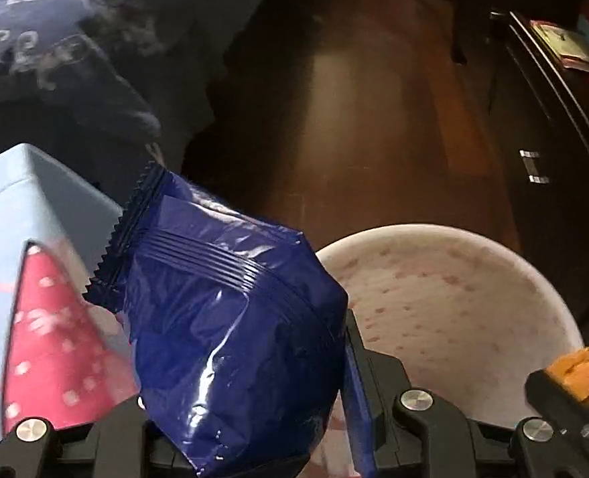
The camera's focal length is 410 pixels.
- Any idea how far the point at (378, 208) is from the blue quilt @ (55, 12)?
[A] 26.7 cm
[B] 110.8 cm
[C] 42.9 cm
[D] 68.9 cm
- D
- How far is the blue quilt @ (55, 12) from where the picture was taken?
[A] 36.4 cm
[B] 71.8 cm
[C] 9.4 cm
[D] 18.5 cm
- A
- How far apart, point to point, are the dark cabinet @ (573, 175) and the dark blue snack wrapper @ (222, 327)?
[A] 103.5 cm
[B] 58.4 cm
[C] 32.9 cm
[D] 183.5 cm
- B
- Which of the dark cabinet @ (573, 175) and the dark blue snack wrapper @ (222, 327) is at the front, depth-wise?
[A] the dark blue snack wrapper
[B] the dark cabinet
- A
- So how far away from us is the point at (37, 180) in this picture?
[A] 4.1 cm
[B] 13.8 cm
[C] 25.4 cm
[D] 7.6 cm
- C
- How far from the camera would you say the point at (477, 186) is?
[A] 17.3 cm
[B] 50.1 cm
[C] 85.2 cm
[D] 29.4 cm
- C
- How long would a straight line from the point at (37, 180) to the point at (586, 7) be?
[A] 91.4 cm
[B] 186.8 cm
- A
- Please report the distance between the lens and the point at (350, 15).
[A] 208.1 cm
[B] 147.7 cm
[C] 293.4 cm
[D] 413.7 cm
- B
